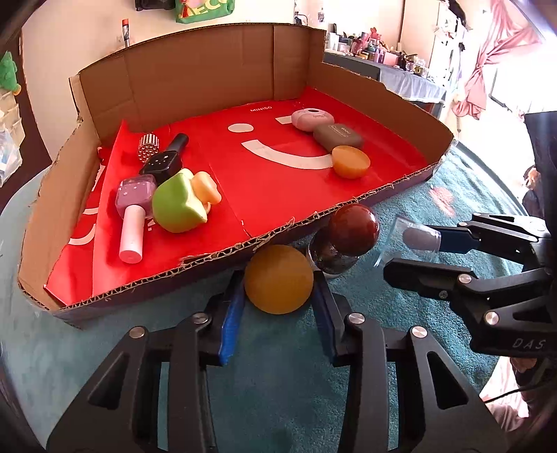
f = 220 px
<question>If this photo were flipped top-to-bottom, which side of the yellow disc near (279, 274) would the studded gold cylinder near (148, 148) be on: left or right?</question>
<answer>Left</answer>
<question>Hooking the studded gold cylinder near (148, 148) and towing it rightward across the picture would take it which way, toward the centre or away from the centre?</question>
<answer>Toward the centre</answer>
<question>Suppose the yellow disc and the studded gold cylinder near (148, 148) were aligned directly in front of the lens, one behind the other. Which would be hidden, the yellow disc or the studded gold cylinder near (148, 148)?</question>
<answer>The studded gold cylinder</answer>
